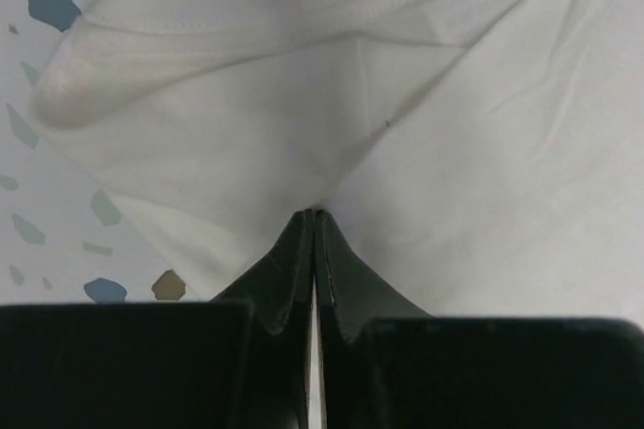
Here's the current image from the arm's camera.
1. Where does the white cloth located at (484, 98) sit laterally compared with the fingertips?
Should be 50 millimetres to the right.
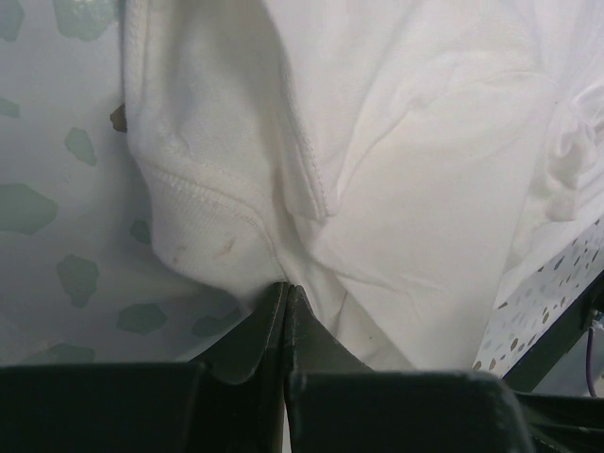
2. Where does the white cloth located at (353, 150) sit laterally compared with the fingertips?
Should be 24 millimetres to the right.
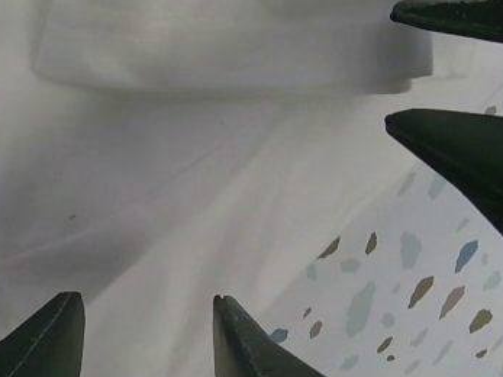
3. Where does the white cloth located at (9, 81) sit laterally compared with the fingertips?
Should be 35 millimetres to the left.
